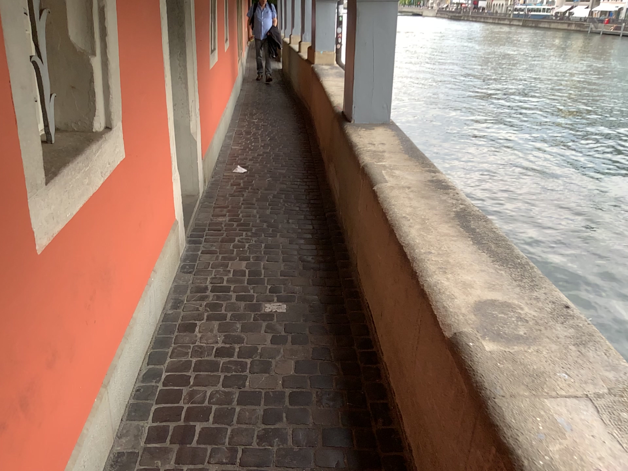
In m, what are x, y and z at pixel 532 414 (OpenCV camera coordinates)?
(0.48, 0.38, 1.12)

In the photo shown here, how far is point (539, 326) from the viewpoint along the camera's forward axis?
4.75 ft

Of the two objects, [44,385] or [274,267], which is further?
[274,267]

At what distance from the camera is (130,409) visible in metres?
1.92

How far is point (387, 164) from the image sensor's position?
9.43 feet

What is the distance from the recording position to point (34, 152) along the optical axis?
1.23 m

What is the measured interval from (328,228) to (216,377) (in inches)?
68.4

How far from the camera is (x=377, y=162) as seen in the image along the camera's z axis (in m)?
2.93

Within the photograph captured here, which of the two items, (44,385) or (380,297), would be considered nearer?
(44,385)

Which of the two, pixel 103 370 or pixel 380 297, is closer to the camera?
pixel 103 370

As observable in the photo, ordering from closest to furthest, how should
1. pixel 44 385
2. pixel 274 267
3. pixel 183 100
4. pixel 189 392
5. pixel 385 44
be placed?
pixel 44 385 → pixel 189 392 → pixel 274 267 → pixel 183 100 → pixel 385 44

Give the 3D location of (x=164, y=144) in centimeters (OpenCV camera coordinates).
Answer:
(-73, -46, 264)

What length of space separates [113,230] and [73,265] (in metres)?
0.38

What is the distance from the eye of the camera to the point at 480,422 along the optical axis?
116 cm

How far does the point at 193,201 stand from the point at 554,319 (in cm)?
296

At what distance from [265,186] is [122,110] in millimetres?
2594

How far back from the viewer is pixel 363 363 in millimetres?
2248

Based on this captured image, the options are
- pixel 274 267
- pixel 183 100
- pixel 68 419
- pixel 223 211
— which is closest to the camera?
pixel 68 419

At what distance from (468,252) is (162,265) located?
1.48 metres

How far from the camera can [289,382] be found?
2.11 metres

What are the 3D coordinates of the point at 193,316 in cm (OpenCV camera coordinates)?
(-56, 39, 254)

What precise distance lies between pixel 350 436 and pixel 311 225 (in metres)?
2.02

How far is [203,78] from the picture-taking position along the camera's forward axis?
419 centimetres
